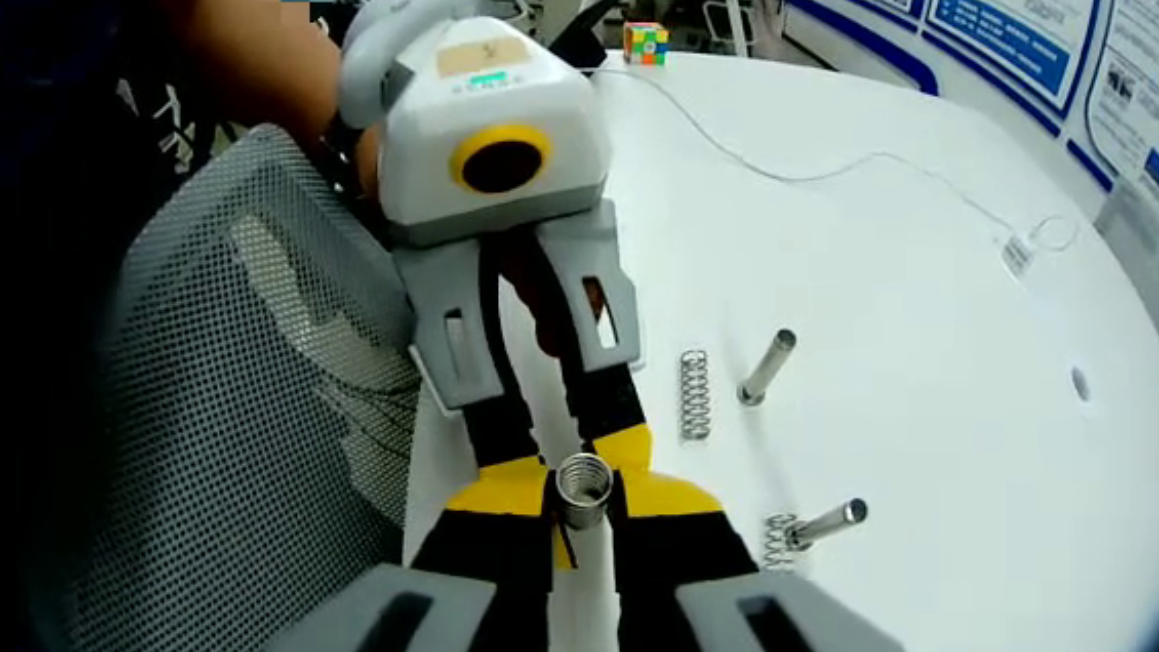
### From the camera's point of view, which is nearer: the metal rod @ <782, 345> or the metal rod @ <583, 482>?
metal rod @ <583, 482>

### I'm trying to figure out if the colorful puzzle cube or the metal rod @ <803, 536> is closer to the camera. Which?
metal rod

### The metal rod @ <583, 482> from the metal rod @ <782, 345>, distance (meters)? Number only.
0.122

